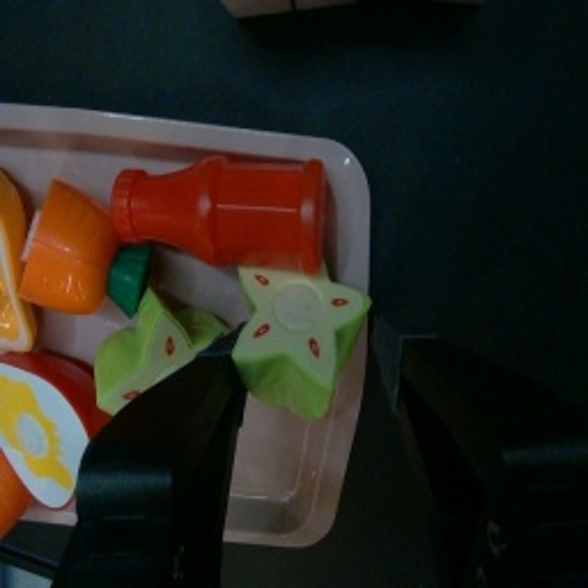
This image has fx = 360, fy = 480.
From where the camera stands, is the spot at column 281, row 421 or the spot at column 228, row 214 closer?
the spot at column 228, row 214
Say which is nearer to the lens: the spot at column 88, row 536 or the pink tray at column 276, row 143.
the spot at column 88, row 536
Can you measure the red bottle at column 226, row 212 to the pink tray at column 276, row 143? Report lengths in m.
0.026 metres
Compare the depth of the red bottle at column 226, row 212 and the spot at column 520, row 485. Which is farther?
the red bottle at column 226, row 212
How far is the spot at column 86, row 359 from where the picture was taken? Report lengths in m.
0.164 metres
